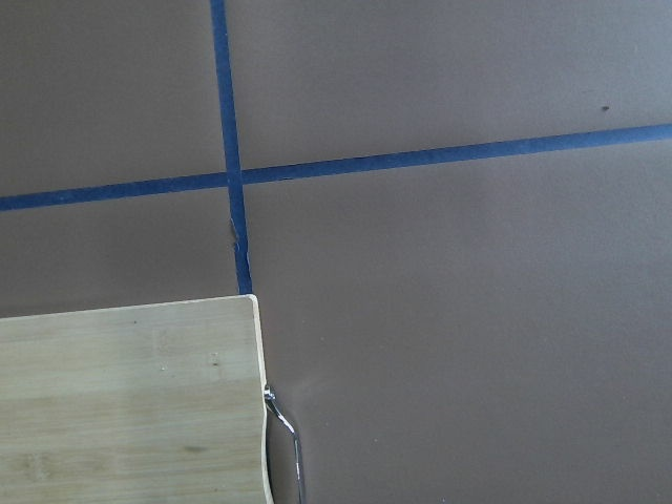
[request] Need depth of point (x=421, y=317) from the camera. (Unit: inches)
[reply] 13.2
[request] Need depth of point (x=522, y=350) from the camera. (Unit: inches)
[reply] 13.2
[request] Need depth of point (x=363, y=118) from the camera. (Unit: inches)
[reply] 13.3
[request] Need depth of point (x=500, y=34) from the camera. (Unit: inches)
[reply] 13.3
